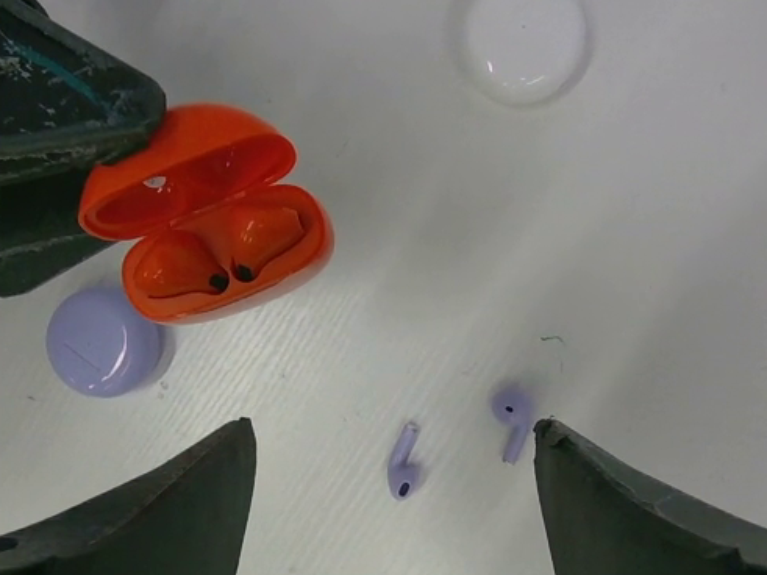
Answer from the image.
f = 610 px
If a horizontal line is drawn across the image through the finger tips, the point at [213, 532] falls below it.
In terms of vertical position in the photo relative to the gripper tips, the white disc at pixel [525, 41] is further up.
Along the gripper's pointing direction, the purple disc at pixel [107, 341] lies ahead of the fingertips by 9.1 cm.
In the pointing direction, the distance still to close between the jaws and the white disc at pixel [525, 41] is 16.2 cm.
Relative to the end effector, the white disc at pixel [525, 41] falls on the right.
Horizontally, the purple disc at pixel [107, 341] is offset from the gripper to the left.
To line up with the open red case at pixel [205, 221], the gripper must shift left.
